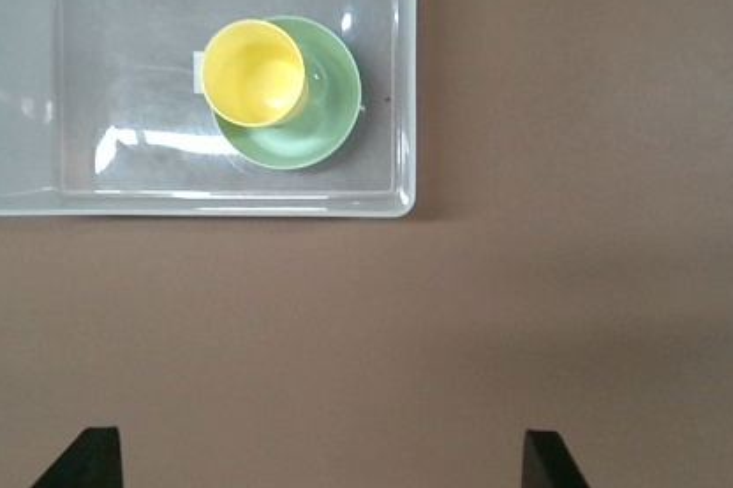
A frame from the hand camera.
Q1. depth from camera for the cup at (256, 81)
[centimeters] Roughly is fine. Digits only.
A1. 52

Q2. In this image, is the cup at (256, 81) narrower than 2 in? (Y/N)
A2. N

